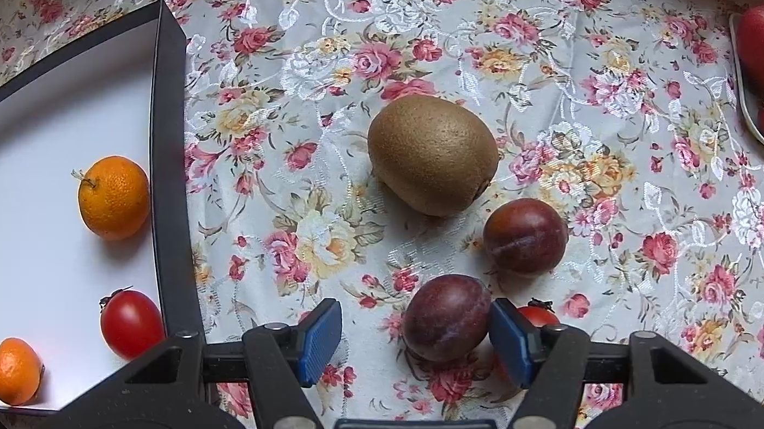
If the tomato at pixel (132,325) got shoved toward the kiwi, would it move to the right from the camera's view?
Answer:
yes
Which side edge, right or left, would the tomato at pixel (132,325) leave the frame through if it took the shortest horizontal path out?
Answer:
left
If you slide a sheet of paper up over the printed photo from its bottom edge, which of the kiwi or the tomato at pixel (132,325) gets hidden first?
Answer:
the tomato
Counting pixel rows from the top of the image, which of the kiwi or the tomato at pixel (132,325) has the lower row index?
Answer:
the kiwi
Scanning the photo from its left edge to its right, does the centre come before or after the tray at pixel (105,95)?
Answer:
after
